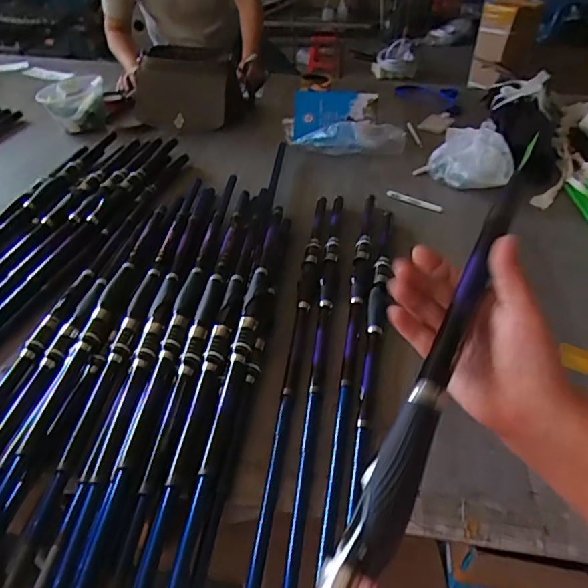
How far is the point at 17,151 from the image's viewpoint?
1186 millimetres

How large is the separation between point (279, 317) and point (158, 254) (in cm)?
23.7

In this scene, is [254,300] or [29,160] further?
[29,160]

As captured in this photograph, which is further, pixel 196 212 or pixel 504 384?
pixel 196 212

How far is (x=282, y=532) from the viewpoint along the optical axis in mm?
530

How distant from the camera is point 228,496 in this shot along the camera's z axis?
21.28 inches

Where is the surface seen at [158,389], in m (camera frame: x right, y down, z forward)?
(-0.166, 0.116, 0.613)

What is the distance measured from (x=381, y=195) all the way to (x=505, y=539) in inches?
29.26

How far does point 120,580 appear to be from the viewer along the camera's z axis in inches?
18.55

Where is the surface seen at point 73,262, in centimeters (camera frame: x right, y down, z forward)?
(-36.9, -5.2, 84.1)

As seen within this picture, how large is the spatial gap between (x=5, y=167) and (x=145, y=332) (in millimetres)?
711

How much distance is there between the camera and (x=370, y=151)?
1.246 m

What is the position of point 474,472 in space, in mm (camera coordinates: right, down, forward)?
(205, 202, 571)

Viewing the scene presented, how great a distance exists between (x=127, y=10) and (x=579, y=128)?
1430 millimetres

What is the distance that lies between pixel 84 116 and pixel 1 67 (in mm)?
677

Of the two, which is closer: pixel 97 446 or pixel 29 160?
pixel 97 446

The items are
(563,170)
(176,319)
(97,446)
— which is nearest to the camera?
(97,446)

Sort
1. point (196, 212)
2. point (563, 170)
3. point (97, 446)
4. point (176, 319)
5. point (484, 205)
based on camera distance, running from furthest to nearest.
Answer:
point (563, 170) > point (484, 205) > point (196, 212) > point (176, 319) > point (97, 446)

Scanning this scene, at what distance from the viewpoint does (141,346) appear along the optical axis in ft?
2.138

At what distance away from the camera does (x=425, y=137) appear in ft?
4.553

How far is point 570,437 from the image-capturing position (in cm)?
30.7

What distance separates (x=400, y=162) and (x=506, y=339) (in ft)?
3.177

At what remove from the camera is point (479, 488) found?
1.844 feet
